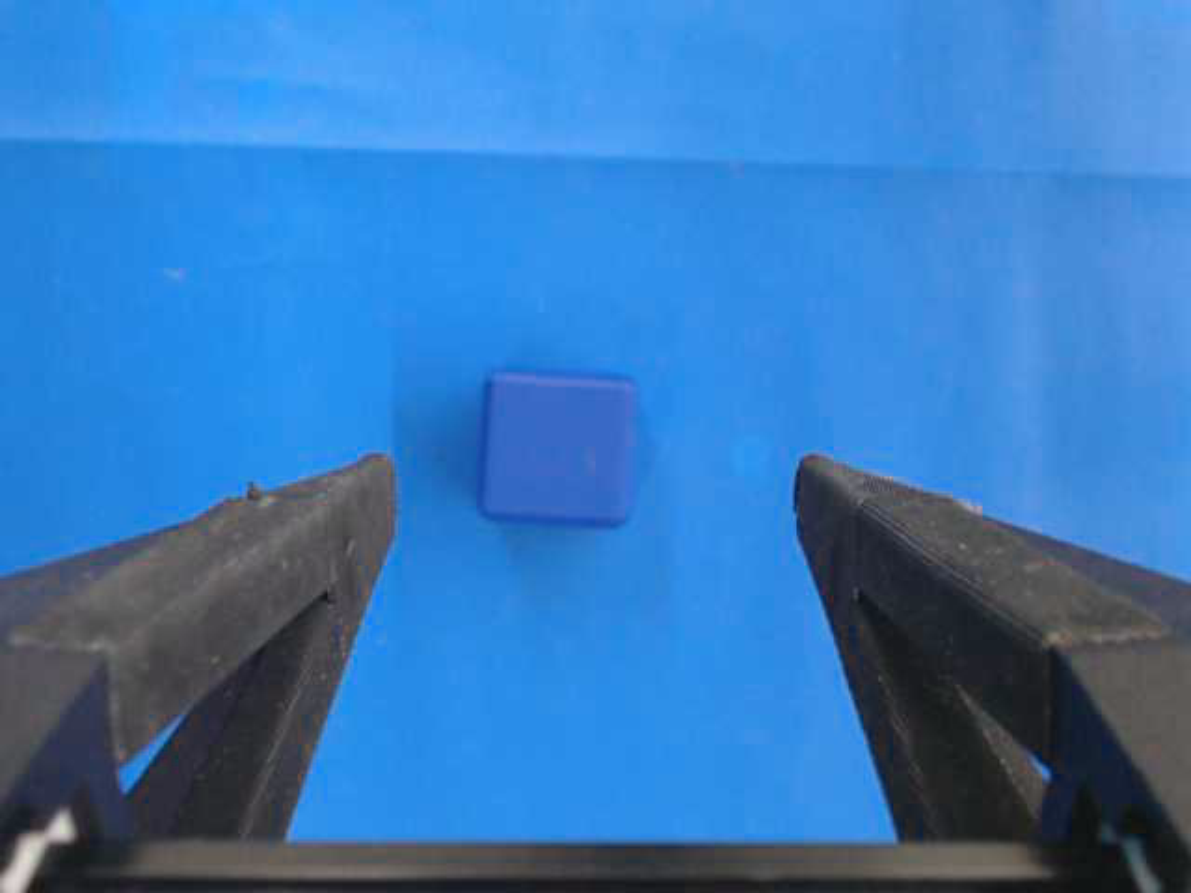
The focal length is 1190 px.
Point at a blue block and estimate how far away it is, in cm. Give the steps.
Pixel: (557, 451)
Endpoints: (483, 443), (635, 453)
Size in pixels = sqrt((635 - 483)^2 + (453 - 443)^2) = 152 px
Physical size ≈ 4.0 cm
Distance = focal length * physical size / size in pixels = 1190 * 4.0 / 152 = 31.3 cm
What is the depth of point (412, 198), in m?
0.35
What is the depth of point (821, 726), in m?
0.35
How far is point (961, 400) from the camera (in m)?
0.35
